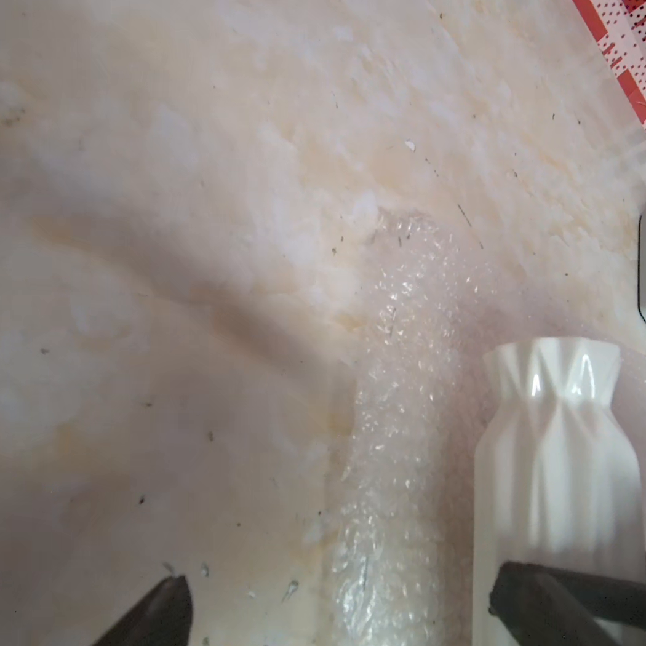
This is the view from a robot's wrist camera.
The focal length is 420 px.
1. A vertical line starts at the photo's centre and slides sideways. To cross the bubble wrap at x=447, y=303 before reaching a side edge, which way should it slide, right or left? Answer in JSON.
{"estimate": "right"}
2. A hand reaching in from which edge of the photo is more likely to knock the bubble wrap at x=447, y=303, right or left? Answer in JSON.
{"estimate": "right"}
